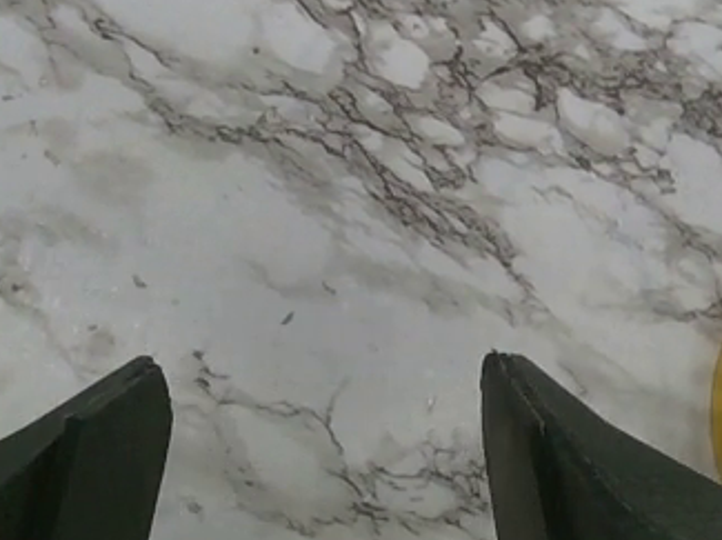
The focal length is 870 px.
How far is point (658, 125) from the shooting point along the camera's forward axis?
39.2 centimetres

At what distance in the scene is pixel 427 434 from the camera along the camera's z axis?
1.091 ft

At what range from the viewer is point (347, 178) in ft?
1.118

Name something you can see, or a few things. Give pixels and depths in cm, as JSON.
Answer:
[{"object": "marble table", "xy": [314, 54], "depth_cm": 34.5}]

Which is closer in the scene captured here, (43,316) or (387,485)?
(43,316)

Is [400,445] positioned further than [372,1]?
No

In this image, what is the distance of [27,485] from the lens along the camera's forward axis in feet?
0.295

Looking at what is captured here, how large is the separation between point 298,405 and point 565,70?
18.8cm

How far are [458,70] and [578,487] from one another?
0.294 meters

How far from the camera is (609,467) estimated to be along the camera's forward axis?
0.092 m

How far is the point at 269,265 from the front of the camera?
1.066 ft

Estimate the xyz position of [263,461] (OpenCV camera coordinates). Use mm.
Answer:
(-35, 68, 312)

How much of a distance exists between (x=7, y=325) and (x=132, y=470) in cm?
18.9

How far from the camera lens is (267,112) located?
13.19 inches

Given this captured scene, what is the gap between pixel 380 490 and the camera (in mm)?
323

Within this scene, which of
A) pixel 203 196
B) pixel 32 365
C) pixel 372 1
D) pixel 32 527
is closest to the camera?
pixel 32 527

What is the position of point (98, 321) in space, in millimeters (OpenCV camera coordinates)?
(-91, 18, 303)

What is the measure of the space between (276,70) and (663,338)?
198 millimetres
